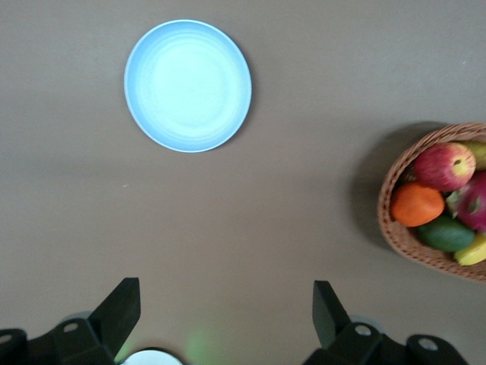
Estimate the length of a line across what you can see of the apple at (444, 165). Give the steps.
Physical span ≈ 7.1 cm
Edges: (444, 142), (444, 192)
Span in the image = 192 - 142 = 50 px
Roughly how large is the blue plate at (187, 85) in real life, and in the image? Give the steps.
Physical span ≈ 19.9 cm
Edges: (188, 20), (188, 152)
Span in the image = 152 - 20 = 132 px
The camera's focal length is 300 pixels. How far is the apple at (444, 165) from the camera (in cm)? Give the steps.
Distance = focal length × physical span / span in the image = 300 × 7.1 / 50 = 42.6 cm
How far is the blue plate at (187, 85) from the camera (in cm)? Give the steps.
Distance = focal length × physical span / span in the image = 300 × 19.9 / 132 = 45.2 cm
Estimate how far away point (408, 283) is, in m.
0.589
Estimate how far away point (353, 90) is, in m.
0.476
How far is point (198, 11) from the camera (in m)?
0.446
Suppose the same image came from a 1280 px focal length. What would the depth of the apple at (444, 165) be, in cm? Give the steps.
Distance = focal length × physical span / span in the image = 1280 × 7.1 / 50 = 181.8 cm
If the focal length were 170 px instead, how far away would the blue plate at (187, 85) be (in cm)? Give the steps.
Distance = focal length × physical span / span in the image = 170 × 19.9 / 132 = 25.6 cm
